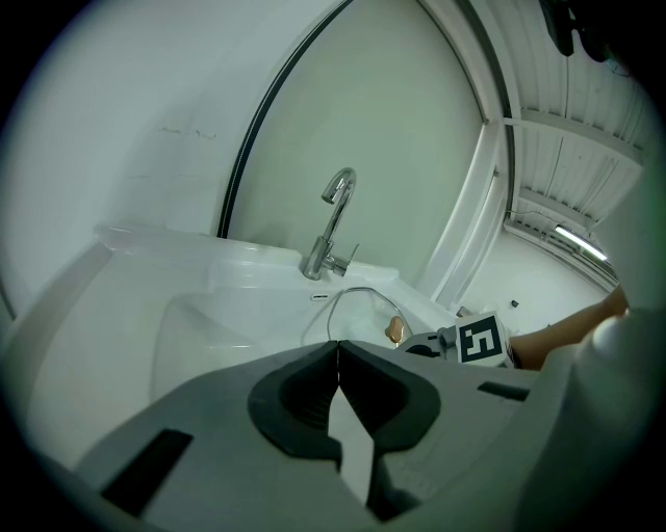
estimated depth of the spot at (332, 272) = 48.5 centimeters
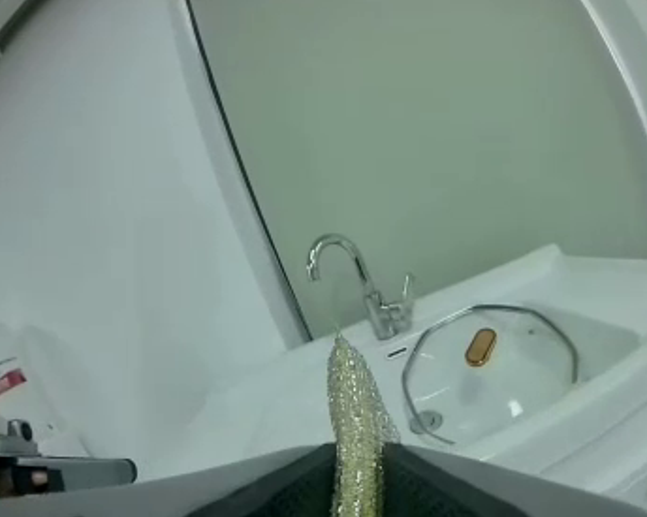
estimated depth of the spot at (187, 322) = 74.1 centimeters
